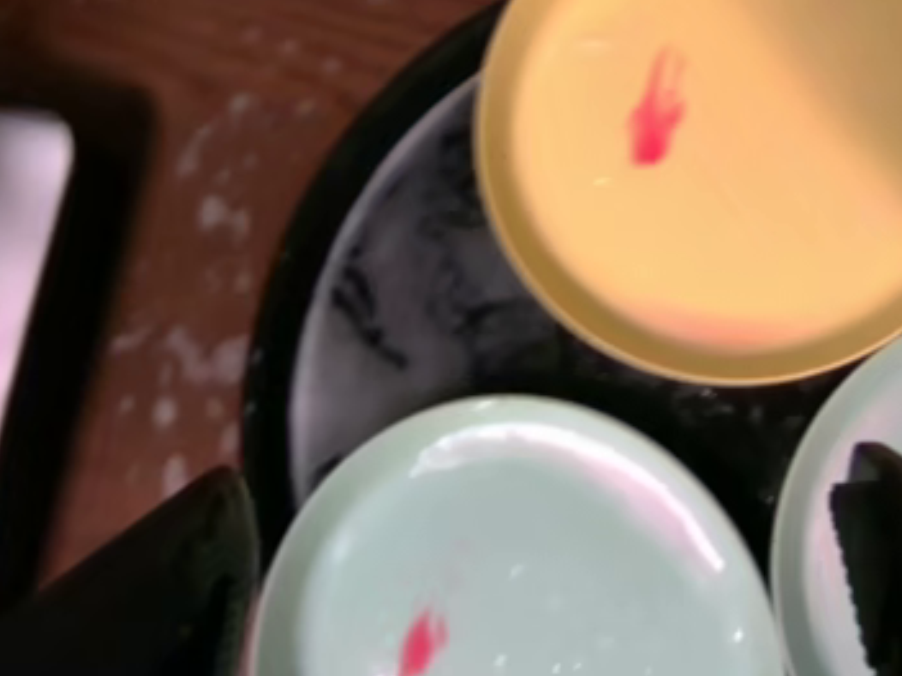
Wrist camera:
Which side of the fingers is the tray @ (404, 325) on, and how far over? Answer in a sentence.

The left-right offset of the tray with respect to the end effector is 5.1cm to the left.

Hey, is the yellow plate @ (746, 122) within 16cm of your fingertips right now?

nope

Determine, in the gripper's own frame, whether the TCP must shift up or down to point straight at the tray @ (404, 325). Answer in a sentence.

In gripper coordinates, the vertical direction toward the tray @ (404, 325) is down.

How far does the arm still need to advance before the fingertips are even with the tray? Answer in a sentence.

Along the tool axis, the tray sits beyond the tool tip by 22.3cm.

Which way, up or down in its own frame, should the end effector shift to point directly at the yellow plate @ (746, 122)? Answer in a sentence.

In the tool frame, the vertical direction toward the yellow plate @ (746, 122) is down.

